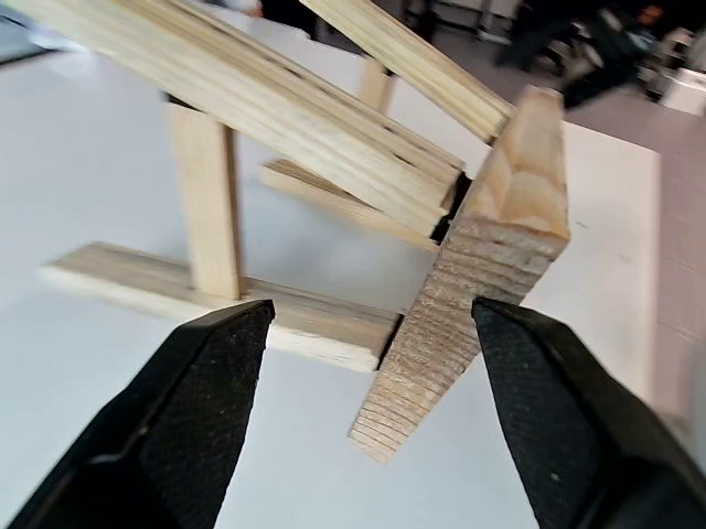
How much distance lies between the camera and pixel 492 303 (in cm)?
8.9

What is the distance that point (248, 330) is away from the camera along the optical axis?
86mm

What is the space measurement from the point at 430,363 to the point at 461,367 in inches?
0.41

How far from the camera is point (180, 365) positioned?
0.199 feet

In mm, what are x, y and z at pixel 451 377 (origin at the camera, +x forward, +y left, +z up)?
(118, -32, -32)

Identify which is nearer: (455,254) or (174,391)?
(174,391)

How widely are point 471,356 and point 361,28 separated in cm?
23.8

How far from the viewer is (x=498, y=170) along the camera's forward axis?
0.104 metres

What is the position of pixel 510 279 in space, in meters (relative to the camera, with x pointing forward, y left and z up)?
(0.092, -0.040, 0.002)

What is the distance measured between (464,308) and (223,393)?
0.228 ft

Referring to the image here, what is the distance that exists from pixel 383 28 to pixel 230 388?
0.837 ft

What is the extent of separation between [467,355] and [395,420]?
0.168 ft

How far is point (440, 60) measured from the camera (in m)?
0.226

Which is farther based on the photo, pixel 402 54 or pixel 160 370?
pixel 402 54

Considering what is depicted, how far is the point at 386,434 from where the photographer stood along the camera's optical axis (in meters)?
0.153

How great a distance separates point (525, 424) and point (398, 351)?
5.5cm

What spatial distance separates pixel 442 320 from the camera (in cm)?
10.6

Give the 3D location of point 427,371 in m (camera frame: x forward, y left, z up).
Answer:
(0.121, -0.024, -0.031)

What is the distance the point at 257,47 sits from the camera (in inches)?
5.13

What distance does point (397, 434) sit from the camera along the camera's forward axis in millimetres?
148

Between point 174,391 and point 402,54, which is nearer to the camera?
point 174,391

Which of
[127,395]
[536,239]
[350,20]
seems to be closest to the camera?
[127,395]

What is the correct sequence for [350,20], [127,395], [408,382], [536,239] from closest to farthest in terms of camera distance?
1. [127,395]
2. [536,239]
3. [408,382]
4. [350,20]
